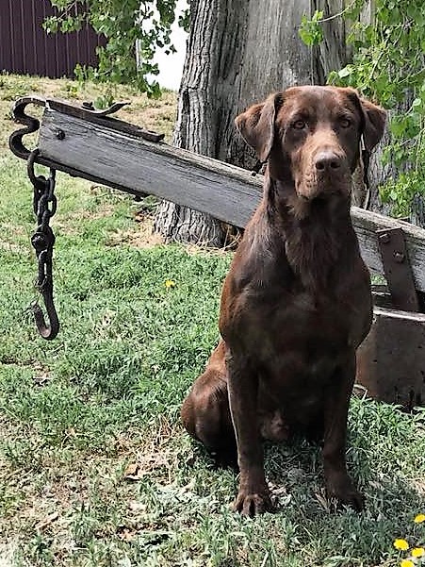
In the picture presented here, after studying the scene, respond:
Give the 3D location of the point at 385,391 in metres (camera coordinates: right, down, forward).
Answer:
(0.86, 0.54, 4.25)

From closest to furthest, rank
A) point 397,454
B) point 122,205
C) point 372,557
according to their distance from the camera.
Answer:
point 372,557 < point 397,454 < point 122,205

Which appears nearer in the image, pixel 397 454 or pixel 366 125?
pixel 366 125

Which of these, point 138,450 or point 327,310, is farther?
point 138,450

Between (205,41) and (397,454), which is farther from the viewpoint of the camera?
(205,41)

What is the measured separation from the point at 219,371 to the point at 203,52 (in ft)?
15.0

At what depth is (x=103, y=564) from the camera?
10.1ft

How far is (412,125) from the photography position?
12.4ft

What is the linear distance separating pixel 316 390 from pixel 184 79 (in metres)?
4.89

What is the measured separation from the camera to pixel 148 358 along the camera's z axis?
484 cm

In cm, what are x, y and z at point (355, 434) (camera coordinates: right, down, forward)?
(66, 69, 396)

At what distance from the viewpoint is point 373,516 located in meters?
3.37

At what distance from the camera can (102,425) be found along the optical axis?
413 centimetres

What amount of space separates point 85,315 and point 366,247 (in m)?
2.06

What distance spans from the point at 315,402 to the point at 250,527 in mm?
588

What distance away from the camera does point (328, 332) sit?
10.7 ft

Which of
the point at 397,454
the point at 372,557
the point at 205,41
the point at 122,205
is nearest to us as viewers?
the point at 372,557

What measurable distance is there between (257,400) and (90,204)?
19.0ft

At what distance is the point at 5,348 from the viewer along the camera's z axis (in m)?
5.10

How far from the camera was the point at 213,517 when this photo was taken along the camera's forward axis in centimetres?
337

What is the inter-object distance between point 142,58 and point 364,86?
4686 millimetres

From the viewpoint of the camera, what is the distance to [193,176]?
432cm

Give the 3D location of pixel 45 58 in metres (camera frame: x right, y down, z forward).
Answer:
(-2.86, -3.86, 14.73)
